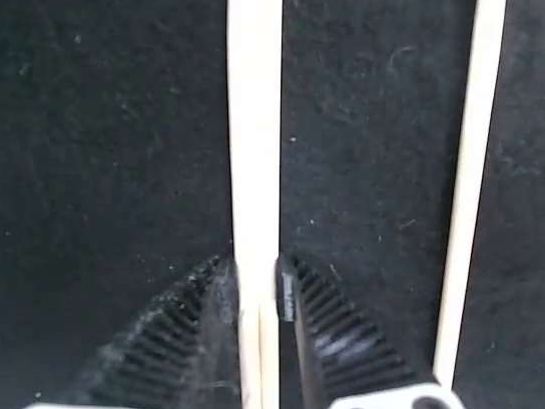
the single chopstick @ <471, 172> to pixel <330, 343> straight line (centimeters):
5.8
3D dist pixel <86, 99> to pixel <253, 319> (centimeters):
7.1
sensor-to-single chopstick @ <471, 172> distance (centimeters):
11.6
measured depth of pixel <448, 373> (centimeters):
14.0
